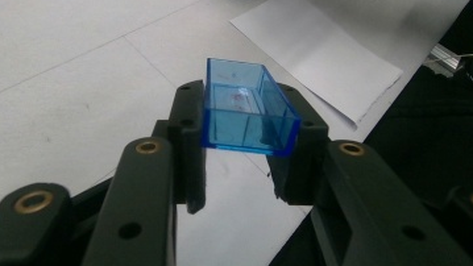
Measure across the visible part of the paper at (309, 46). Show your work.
Actual size ≈ 14.8 cm
Edge pixels: (257, 6), (377, 97)
Size in pixels = √((377 - 257)² + (97 - 6)²) = 151 px
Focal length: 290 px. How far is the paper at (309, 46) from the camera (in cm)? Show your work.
Distance from the camera = focal length · actual size / size in pixels = 290 · 14.8 / 151 = 28.4 cm
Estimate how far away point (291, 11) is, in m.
0.305
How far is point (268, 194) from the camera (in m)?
0.195
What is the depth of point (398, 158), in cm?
24.9
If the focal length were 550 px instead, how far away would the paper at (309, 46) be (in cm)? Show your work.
Distance from the camera = focal length · actual size / size in pixels = 550 · 14.8 / 151 = 53.9 cm
